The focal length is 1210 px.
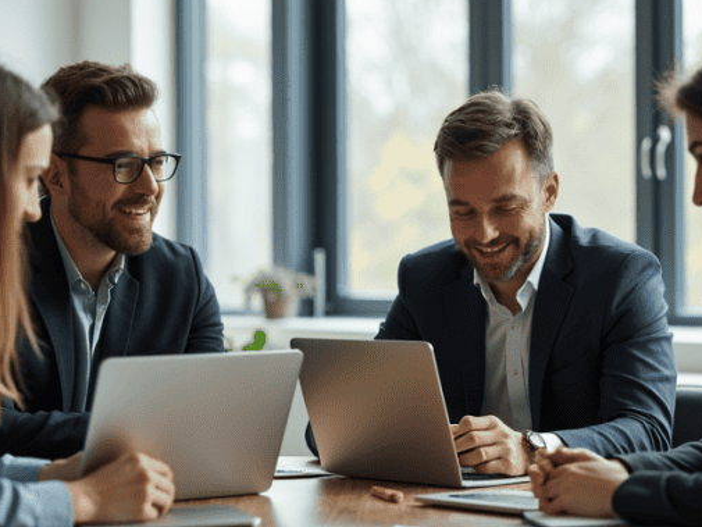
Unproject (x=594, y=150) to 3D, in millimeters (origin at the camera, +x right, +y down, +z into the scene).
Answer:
(863, -400, 4283)

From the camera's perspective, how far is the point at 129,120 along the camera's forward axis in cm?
253

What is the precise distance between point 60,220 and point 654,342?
126 centimetres

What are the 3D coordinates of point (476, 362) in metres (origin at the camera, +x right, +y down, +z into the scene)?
(0.27, 0.21, 2.59)

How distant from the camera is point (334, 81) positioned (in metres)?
4.83

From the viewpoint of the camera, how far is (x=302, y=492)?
75.9 inches

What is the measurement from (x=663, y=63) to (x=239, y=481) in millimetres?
2737

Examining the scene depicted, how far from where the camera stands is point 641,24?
13.6 ft

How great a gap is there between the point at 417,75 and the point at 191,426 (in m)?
3.08

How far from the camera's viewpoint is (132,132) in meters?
2.53

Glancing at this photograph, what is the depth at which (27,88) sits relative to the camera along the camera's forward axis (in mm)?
1731

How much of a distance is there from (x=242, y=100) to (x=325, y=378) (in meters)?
3.05

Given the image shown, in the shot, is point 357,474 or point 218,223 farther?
point 218,223

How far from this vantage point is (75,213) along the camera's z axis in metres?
2.53

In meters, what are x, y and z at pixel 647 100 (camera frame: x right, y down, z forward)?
(1.01, -0.56, 4.12)

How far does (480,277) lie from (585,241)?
0.24 metres

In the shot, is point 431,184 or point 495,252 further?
point 431,184

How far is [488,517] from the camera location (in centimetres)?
170

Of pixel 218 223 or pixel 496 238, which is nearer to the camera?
pixel 496 238

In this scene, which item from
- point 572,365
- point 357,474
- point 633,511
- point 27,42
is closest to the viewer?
point 633,511

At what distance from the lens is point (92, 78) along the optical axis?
2.53 metres

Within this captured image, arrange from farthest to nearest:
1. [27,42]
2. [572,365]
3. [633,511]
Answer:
[27,42], [572,365], [633,511]

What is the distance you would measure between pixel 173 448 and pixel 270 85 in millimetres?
3243
